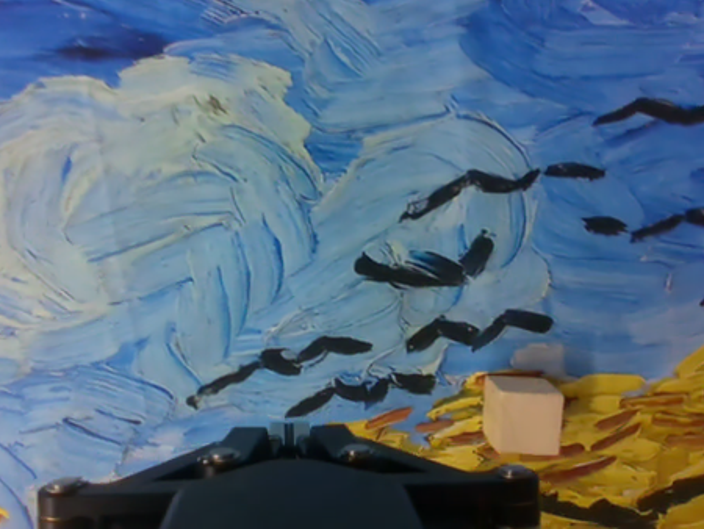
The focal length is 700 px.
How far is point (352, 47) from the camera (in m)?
0.358
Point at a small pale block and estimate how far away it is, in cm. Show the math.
Position in the image: (524, 403)
Opposite edges: (484, 412), (561, 418)
Size in pixels = √((561 - 484)² + (418 - 412)²) = 77 px
True size ≈ 3.6 cm
Distance from the camera = focal length × true size / size in pixels = 700 × 3.6 / 77 = 32.7 cm
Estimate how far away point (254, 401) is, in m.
0.373
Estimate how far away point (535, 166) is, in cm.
35.8
